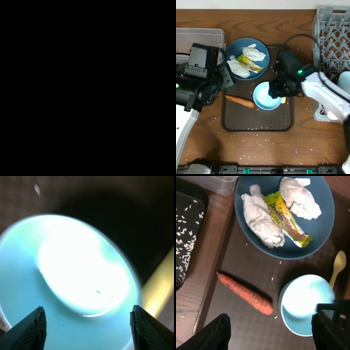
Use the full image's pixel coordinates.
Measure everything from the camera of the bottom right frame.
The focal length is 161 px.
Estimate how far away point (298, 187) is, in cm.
31.8
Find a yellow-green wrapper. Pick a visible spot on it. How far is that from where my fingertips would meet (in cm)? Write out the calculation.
Where the fingertips would meet: pixel (268, 321), depth ≈ 9.5 cm
Yellow-green wrapper: pixel (286, 218), depth ≈ 33.4 cm
Forward = object depth - fingertip depth = 33.4 - 9.5 = 23.9 cm
Right of the fingertips ≈ 3.6 cm
Down from the fingertips ≈ -13.1 cm
Total distance = sqrt(forward^2 + right^2 + down^2) = sqrt(23.9^2 + 3.6^2 + (-13.1)^2) = 27.5 cm
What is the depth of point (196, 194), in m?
0.294
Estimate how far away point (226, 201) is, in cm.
31.6
